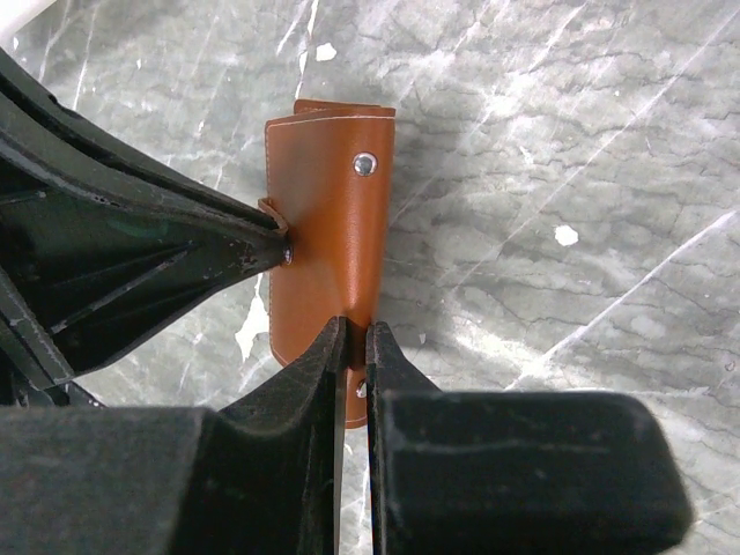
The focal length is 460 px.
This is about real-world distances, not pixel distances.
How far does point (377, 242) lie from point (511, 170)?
5.5 centimetres

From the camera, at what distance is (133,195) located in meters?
0.11

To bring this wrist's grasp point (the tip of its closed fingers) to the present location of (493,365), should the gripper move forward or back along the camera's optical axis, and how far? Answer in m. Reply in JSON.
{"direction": "forward", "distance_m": 0.026}

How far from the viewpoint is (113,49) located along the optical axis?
222 mm

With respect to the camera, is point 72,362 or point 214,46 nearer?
point 72,362

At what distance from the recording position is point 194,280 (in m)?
0.14

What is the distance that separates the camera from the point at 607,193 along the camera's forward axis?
144 millimetres

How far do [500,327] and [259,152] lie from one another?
0.13 m

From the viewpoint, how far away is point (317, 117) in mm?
137

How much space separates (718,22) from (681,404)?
11.5cm

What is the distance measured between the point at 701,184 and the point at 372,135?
0.319 feet

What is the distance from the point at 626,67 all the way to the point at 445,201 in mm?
69

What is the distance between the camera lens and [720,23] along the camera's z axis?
0.12m

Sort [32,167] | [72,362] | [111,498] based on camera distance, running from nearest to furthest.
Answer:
[111,498] → [32,167] → [72,362]

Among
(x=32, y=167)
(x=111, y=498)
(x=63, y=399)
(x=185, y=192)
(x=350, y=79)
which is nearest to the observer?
(x=111, y=498)

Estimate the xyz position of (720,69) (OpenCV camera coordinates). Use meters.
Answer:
(0.094, -0.056, 0.124)

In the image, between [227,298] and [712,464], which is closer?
[712,464]

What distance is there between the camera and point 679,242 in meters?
0.14

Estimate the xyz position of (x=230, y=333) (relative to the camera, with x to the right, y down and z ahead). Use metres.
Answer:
(-0.077, 0.031, 0.236)

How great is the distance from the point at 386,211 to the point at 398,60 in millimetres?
63

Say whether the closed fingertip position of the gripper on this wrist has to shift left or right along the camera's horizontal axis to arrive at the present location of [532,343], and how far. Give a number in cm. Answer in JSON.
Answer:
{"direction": "right", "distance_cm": 6.0}

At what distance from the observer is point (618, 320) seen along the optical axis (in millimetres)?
152

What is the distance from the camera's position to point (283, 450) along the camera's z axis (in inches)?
2.28

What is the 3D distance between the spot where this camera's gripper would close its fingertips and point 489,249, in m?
0.05

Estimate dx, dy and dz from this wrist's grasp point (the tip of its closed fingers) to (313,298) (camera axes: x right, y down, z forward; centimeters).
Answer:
(-2.0, -0.8, 1.2)

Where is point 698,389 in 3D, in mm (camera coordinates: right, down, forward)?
(104, 37, 146)

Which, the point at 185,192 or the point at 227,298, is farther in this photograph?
the point at 227,298
